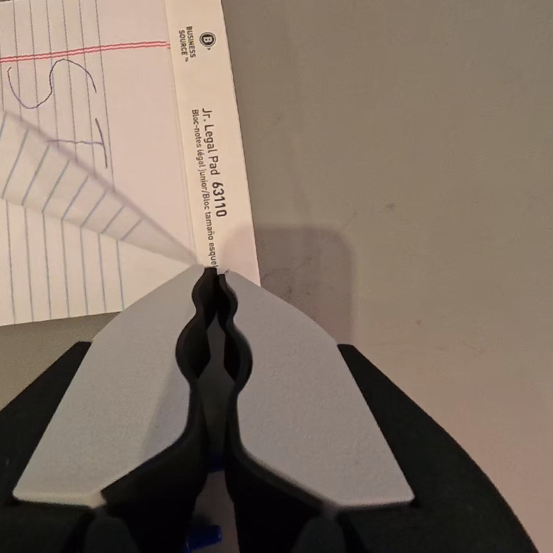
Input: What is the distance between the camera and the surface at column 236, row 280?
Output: 118 millimeters.
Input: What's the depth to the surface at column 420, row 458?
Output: 72 millimeters.
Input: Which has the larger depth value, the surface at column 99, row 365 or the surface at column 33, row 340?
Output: The surface at column 33, row 340.
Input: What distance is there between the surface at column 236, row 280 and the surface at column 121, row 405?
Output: 54 millimeters.
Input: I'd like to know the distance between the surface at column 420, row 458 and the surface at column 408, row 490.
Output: 8 millimeters.
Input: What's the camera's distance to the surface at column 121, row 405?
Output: 72 millimeters.
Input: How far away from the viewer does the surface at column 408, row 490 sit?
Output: 66 millimeters.
